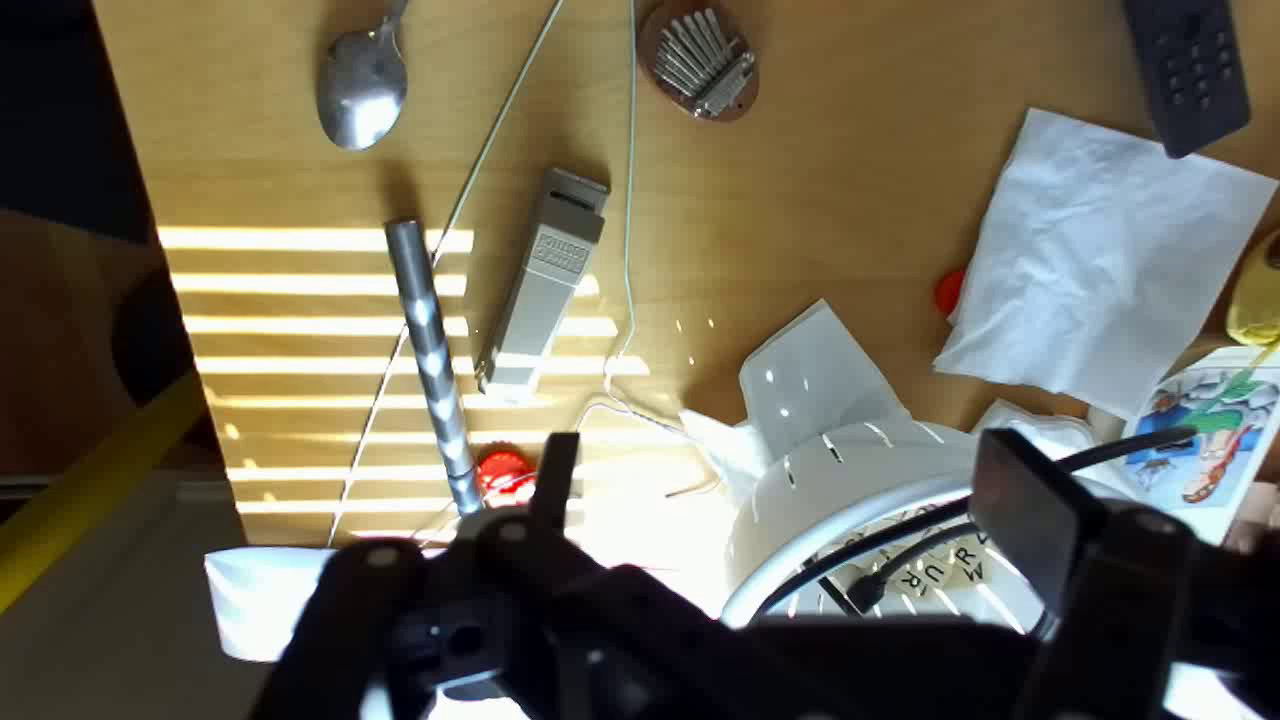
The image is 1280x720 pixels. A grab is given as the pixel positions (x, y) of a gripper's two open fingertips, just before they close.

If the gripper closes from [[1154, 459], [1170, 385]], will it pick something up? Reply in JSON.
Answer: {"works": true}

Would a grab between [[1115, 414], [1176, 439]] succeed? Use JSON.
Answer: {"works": false, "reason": "too_narrow"}

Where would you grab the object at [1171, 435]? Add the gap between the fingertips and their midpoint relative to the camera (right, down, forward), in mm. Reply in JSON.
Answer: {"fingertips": [[1119, 462], [1170, 390]], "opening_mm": 54, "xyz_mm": [314, 39, 463]}

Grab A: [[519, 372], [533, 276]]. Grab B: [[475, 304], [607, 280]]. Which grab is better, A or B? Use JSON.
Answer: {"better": "B", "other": "too_narrow"}

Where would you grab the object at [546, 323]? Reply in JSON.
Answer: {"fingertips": [[494, 280], [581, 313]]}

